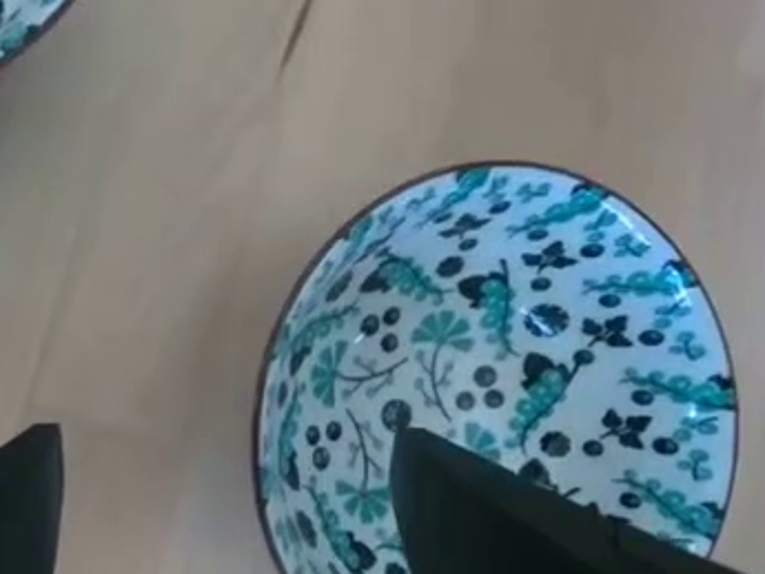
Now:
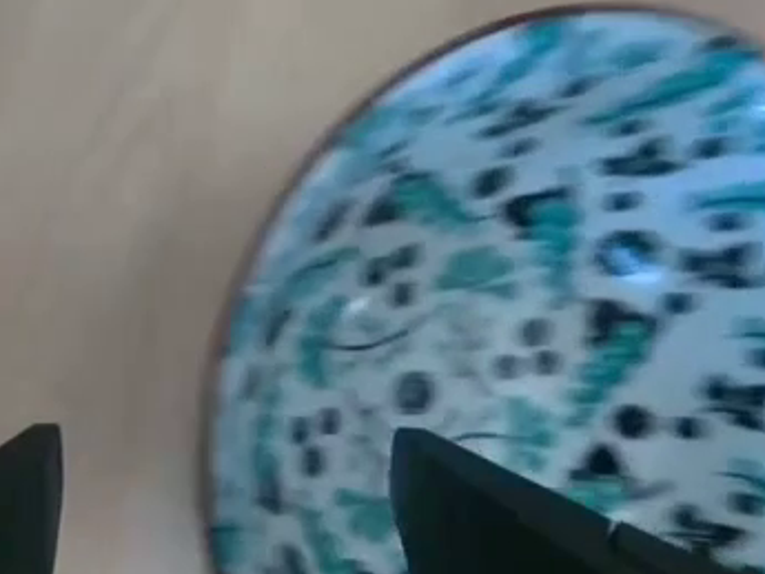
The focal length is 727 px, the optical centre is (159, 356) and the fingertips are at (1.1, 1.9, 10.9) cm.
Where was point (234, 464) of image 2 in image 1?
[270, 450]
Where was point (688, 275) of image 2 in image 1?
[587, 337]
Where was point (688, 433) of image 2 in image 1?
[591, 451]
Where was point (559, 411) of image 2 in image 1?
[503, 435]
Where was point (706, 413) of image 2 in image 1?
[602, 436]
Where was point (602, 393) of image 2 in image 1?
[532, 422]
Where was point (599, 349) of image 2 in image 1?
[530, 389]
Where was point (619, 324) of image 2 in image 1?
[545, 372]
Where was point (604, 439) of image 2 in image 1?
[535, 457]
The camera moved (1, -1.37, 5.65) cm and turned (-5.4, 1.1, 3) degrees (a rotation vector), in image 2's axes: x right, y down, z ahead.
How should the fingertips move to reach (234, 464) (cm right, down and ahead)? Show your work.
Match in image 1: (270, 450)
Lens distortion: small
Without the rotation = (270, 450) rotated by (5.4, -1.1, -3) degrees = (258, 375)
Disparity in y = 375 − 464 = -89 px
Pixels from centre = 375 − 356 = 19 px
Depth = (focal length × move down − pixels from centre × move ahead) ÷ disparity = (727 × (-1.37) − 19 × 5.65) ÷ (-89) = (-995.99 − 107.35) ÷ (-89) = -1103.34 ÷ (-89) = 12.4 cm
Right of the camera = (x − centre x) × depth ÷ focal length = (234 − 159) × 12.4 ÷ 727 = 1.3 cm
Down from the camera = (y − centre y) × depth ÷ focal length = (464 − 356) × 12.4 ÷ 727 = 1.8 cm
Offset = (right, down, depth) − fingertips = (1.3, 1.8, 12.4) − (1.1, 1.9, 10.9) = (0.2, -0.1, 1.5) cm
If I closed now, would that point be between the fingertips? maybe
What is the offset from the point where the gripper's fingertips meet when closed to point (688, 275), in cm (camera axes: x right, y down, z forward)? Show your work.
Match in image 1: (587, 337)
Lens distortion: small
Without the rotation = (587, 337) rotated by (5.4, -1.1, -3) degrees = (569, 247)
Disparity in x = 569 − 688 = -119 px
Pixels from centre = 569 − 159 = 410 px
Depth = (focal length × move right − pixels from centre × move ahead) ÷ disparity = (727 × 1 − 410 × 5.65) ÷ (-119) = (727 − 2316.5) ÷ (-119) = -1589.5 ÷ (-119) = 13.4 cm
Right of the camera = (x − centre x) × depth ÷ focal length = (688 − 159) × 13.4 ÷ 727 = 9.8 cm
Down from the camera = (y − centre y) × depth ÷ focal length = (275 − 356) × 13.4 ÷ 727 = -1.5 cm
Offset = (right, down, depth) − fingertips = (9.8, -1.5, 13.4) − (1.1, 1.9, 10.9) = (8.7, -3.4, 2.5) cm
If I closed now, would that point be between the fingertips? no
